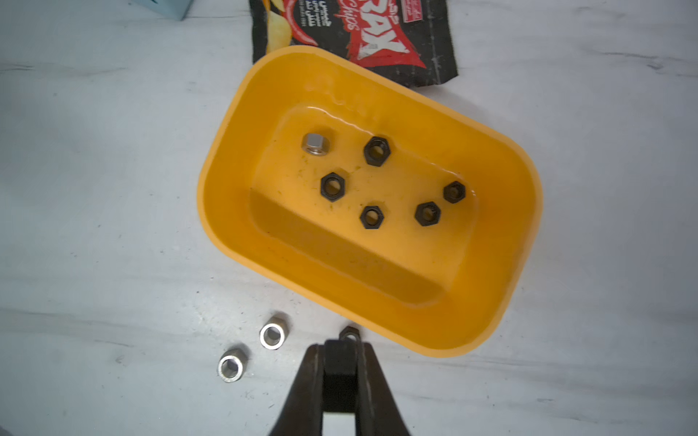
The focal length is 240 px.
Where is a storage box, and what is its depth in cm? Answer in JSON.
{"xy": [226, 211], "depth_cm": 21.0}
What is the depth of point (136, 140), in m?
0.253
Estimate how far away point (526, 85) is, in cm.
25.1
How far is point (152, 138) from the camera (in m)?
0.252
